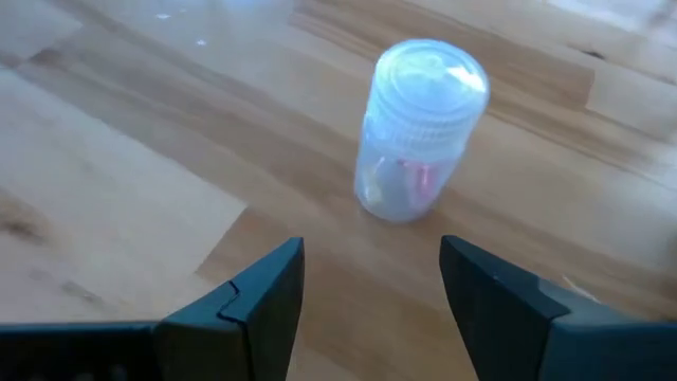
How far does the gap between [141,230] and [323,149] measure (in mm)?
81

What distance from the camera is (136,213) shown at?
0.14m

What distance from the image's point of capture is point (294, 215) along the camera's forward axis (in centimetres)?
14.0

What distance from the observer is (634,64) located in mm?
203

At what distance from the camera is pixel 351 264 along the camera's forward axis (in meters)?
0.13

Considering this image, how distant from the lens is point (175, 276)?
0.12m

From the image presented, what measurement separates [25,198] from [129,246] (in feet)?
0.16

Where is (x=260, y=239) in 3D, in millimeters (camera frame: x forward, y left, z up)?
(134, 33, -19)

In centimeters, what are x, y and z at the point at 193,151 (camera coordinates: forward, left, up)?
(15.2, 6.8, 1.7)

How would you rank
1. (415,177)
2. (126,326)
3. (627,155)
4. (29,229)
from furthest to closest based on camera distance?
(627,155) > (29,229) > (415,177) > (126,326)

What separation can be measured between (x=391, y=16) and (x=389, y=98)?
14.6 cm

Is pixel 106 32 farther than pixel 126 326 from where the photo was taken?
Yes

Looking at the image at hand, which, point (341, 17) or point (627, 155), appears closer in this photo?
point (627, 155)

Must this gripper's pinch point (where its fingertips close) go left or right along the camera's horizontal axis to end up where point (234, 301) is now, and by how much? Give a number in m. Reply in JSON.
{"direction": "left", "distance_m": 0.032}

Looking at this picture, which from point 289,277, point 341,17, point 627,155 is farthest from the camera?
point 341,17

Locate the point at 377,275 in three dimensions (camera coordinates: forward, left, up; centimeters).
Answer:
(13.0, -1.2, -3.2)

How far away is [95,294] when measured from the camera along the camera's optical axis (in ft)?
0.39

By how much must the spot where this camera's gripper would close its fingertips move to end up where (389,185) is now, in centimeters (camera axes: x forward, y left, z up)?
(0.7, -0.4, 2.0)

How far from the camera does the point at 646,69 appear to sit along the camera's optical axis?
20.1 centimetres

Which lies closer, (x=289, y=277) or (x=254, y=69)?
(x=289, y=277)

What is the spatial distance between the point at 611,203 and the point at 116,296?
20.6 cm

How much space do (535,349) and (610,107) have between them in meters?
0.18

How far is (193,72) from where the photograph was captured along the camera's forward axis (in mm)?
176

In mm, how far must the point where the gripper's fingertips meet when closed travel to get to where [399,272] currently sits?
27

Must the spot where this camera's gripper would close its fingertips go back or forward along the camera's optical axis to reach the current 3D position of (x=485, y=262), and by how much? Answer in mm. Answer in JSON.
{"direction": "back", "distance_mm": 25}

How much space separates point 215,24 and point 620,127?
228 millimetres

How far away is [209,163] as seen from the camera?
0.15m
